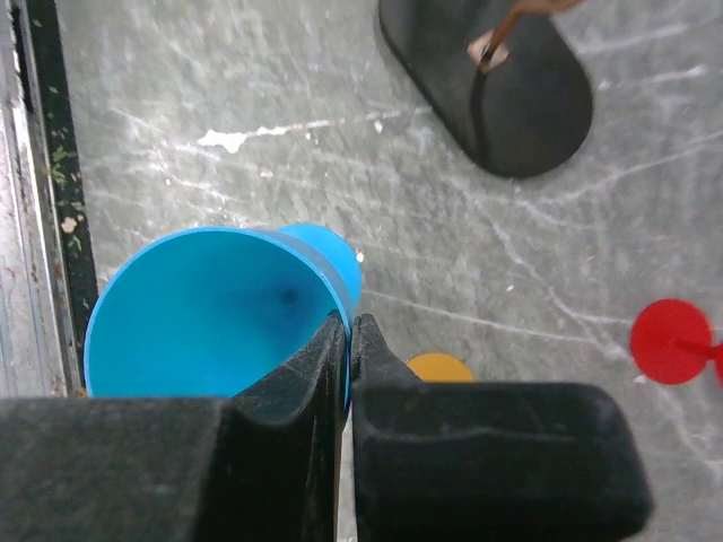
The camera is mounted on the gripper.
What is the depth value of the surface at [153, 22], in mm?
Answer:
approx. 372 millimetres
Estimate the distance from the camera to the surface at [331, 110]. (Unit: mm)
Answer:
approx. 376 millimetres
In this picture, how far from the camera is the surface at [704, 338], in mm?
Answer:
approx. 383 millimetres
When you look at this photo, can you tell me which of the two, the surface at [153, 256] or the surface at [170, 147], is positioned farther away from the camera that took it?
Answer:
the surface at [170, 147]
